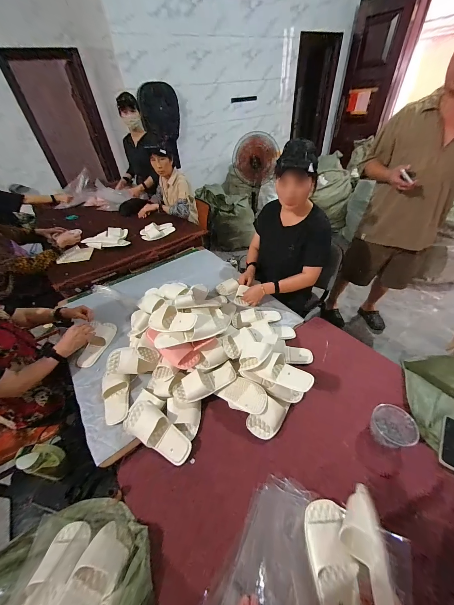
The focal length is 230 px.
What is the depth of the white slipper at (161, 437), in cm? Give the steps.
Opposite edges: (129, 409), (189, 455)
Real span parallel to the image plane: about 24.3 cm
Span in pixels = sqrt((189 - 129)^2 + (455 - 409)^2) = 76 px
Distance from the camera = focal length * real span / span in pixels = 230 * 24.3 / 76 = 73.5 cm
